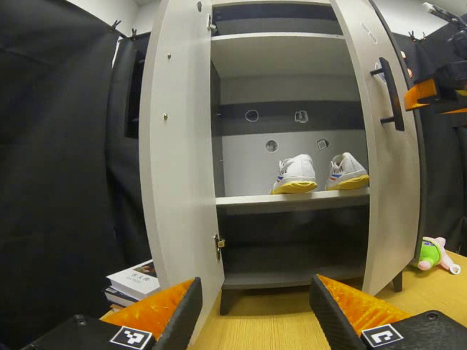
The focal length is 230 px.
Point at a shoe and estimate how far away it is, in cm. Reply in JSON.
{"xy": [350, 177], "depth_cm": 39.9}
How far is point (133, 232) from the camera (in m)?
0.87
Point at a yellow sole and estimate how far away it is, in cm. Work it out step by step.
Location: (292, 187)
Edges: (277, 187), (316, 187)
Span in the image = 316 - 277 = 39 px
Physical span: about 7.2 cm
Distance = focal length * physical span / span in the image = 230 * 7.2 / 39 = 42.5 cm
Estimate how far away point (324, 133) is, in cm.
71.0
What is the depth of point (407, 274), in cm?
50.8
